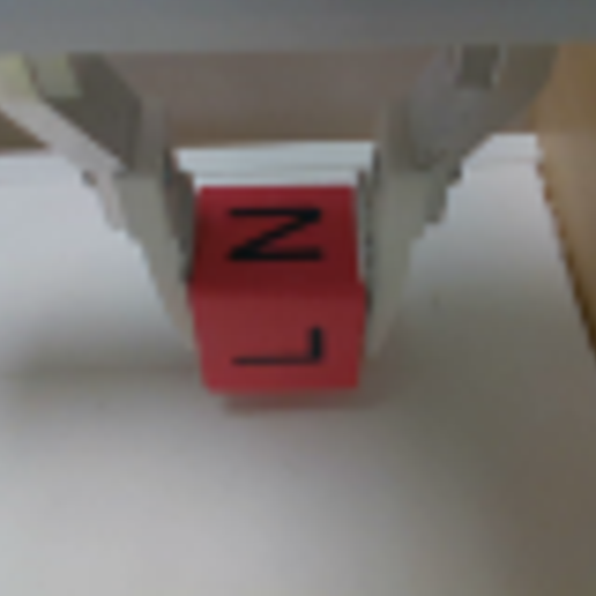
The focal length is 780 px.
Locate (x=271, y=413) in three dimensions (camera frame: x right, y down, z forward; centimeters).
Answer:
(-0.6, 2.9, 19.3)

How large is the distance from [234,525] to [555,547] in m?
0.070

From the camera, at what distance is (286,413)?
193 millimetres

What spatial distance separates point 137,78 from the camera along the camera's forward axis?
0.348 m

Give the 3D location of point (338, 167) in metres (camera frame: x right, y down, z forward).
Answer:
(0.013, -0.041, 0.245)

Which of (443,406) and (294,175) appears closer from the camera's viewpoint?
(443,406)

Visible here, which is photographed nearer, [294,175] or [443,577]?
[443,577]

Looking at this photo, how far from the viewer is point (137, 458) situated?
18.6 cm

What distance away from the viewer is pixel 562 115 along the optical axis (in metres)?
0.222

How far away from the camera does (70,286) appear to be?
22.0 cm

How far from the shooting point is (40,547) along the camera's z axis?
17.4 centimetres

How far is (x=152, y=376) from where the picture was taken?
0.201 metres

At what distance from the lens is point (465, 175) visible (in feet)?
0.800

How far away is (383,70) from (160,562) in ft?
0.780

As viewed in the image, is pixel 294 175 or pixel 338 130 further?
pixel 338 130

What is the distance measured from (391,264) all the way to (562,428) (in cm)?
5.8

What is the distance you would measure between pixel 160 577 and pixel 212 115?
0.796 feet

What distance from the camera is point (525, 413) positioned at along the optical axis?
0.625 ft

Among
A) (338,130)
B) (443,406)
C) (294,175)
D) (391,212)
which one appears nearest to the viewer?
(391,212)

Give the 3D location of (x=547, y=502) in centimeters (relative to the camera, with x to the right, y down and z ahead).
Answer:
(5.6, 4.6, 17.7)

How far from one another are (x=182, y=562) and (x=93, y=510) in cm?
2.5

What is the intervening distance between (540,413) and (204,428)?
0.268 feet

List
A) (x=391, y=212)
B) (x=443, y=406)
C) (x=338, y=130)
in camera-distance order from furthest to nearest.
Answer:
(x=338, y=130)
(x=443, y=406)
(x=391, y=212)
